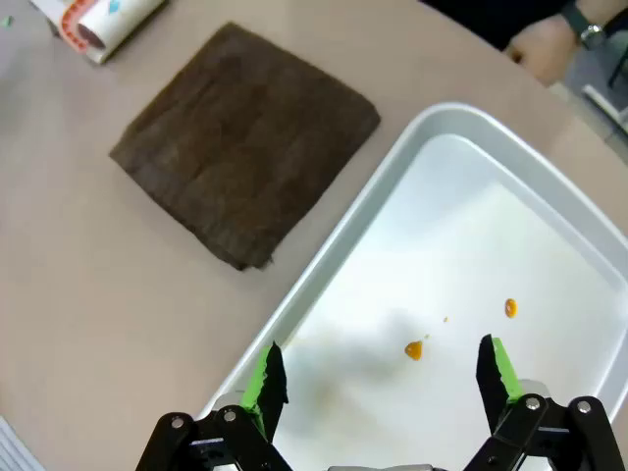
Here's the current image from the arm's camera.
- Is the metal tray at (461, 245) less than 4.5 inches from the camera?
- no
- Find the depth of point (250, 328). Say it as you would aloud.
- ten inches
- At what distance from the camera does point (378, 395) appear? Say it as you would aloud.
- nine inches
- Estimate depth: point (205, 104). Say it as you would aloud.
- ten inches
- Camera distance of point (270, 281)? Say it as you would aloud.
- ten inches
